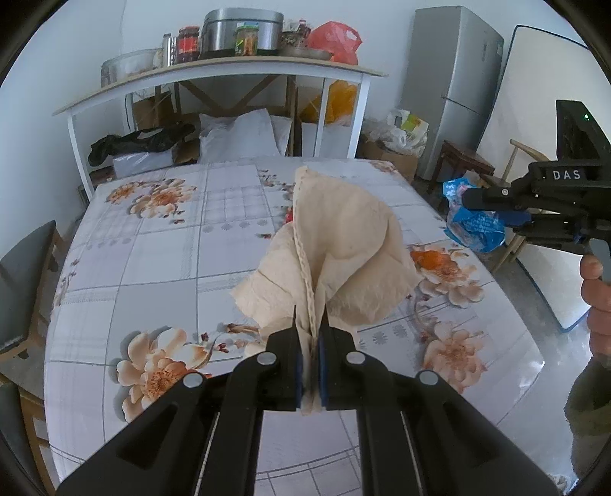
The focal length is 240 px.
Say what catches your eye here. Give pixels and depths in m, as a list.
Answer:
- floral table (160,267): 0.230 m

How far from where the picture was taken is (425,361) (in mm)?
181

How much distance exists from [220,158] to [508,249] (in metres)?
1.530

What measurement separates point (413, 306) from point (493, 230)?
121mm

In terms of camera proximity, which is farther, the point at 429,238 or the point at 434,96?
the point at 434,96

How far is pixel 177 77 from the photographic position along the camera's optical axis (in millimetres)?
462

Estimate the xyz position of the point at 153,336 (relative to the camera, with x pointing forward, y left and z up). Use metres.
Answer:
(0.171, 0.137, -0.072)

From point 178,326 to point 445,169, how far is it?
175.5 centimetres

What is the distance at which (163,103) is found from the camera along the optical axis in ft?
3.524

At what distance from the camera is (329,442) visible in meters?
0.129

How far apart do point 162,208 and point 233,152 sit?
0.893m

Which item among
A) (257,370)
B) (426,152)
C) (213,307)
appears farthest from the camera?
(426,152)

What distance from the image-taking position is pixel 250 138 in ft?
3.575

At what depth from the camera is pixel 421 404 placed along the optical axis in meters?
0.053

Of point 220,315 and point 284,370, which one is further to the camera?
point 220,315

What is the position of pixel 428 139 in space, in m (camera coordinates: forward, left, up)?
(1.465, -0.947, 0.908)

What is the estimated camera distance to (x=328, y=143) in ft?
4.730

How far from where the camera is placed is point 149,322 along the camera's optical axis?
18.0 cm
